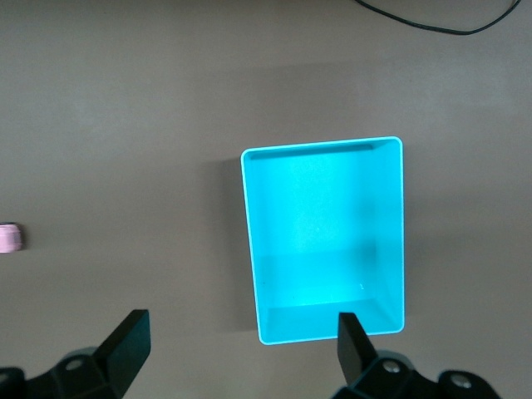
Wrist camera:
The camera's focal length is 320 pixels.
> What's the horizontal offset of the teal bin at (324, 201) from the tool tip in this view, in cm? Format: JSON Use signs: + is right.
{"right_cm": 11.9}
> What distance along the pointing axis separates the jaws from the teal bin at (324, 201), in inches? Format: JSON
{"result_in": 17.0}
